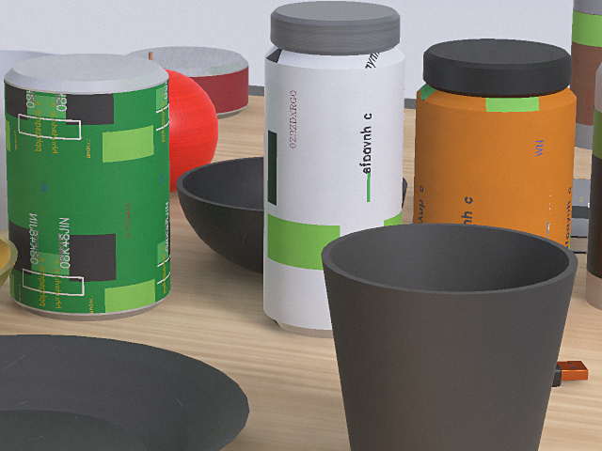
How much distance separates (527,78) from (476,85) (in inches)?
0.86

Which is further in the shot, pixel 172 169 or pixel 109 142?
pixel 172 169

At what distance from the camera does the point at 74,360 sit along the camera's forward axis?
837mm

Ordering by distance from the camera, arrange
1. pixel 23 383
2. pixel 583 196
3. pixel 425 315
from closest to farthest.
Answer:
1. pixel 425 315
2. pixel 23 383
3. pixel 583 196

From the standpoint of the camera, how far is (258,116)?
136.2cm

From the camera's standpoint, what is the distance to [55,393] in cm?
82.5

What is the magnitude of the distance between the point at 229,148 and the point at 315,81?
389 mm

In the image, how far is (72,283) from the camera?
93.1 centimetres

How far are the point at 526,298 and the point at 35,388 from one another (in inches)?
8.80

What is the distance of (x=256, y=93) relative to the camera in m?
5.808

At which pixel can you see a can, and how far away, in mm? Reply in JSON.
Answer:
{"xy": [88, 185], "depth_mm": 920}

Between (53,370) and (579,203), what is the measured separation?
15.00 inches

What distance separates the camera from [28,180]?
92.7 cm

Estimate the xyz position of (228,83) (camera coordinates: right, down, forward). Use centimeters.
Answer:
(-4.7, -9.2, 134.5)

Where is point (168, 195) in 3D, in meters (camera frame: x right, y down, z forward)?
(-0.060, -0.014, 0.956)

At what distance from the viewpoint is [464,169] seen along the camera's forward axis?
2.981 feet

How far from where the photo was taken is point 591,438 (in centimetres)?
80.5

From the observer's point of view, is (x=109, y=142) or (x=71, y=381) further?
(x=109, y=142)
